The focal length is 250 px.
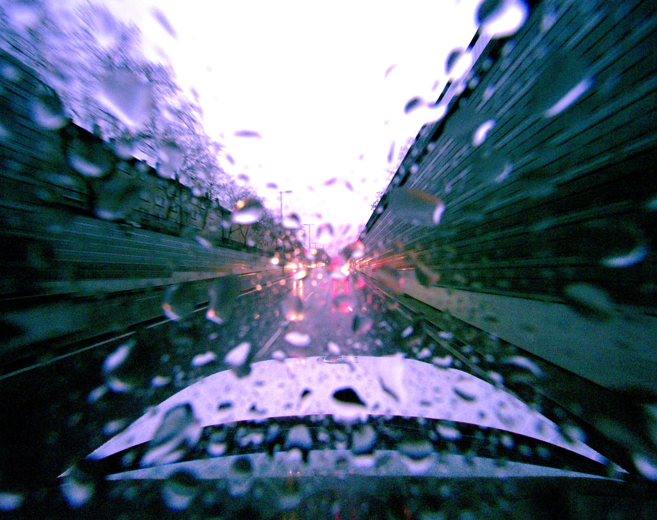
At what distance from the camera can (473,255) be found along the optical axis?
518 cm

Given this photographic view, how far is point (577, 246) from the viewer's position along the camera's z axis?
2931mm

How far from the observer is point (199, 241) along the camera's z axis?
25734 mm

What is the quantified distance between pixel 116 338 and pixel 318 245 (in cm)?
6175

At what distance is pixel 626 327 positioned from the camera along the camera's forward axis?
7.86 feet

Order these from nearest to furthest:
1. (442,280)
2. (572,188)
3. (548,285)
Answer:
(572,188), (548,285), (442,280)

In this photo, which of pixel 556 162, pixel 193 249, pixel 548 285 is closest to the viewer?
pixel 556 162

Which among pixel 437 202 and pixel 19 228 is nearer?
pixel 19 228

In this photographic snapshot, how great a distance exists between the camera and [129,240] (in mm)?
17258

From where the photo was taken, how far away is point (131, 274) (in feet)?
56.8

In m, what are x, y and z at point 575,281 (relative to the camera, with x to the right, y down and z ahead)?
(2.94, 0.25, 2.94)

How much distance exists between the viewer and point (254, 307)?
8.87 m

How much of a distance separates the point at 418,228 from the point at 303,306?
485cm

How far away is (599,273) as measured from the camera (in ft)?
8.87

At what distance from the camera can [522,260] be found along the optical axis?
384 cm

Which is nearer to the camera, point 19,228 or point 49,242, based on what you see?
point 19,228

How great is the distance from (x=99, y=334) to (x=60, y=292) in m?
1.05

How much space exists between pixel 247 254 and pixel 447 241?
36.6 meters

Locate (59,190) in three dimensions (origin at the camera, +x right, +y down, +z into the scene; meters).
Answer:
(-5.08, -1.29, 4.91)

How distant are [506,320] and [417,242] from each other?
5100 mm

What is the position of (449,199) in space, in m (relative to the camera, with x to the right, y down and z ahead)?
(3.02, -1.49, 6.28)

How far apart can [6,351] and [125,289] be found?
1505 cm

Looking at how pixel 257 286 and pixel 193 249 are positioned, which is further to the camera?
pixel 193 249
